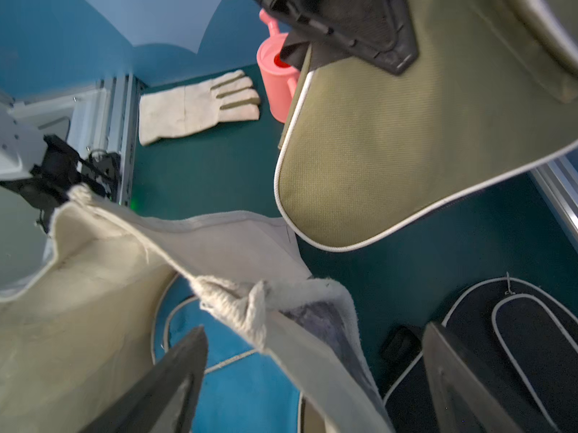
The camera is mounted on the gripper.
Question: Distance of the point at x=30, y=259 from the lens? No need to be exact.
Answer: 474 mm

Question: For this image, determine the depth of the black case seen at x=540, y=337. No need to be exact.
Answer: 295 mm

Question: nearer the camera? the point at x=43, y=55 or the point at x=427, y=186
Answer: The point at x=427, y=186

Question: What's the distance between the point at x=152, y=129 and the black case seen at x=540, y=337? No need to be exact.
Answer: 739 mm

Question: Need depth of the point at x=285, y=206 from the camera. No need to be exact.
Answer: 174 mm

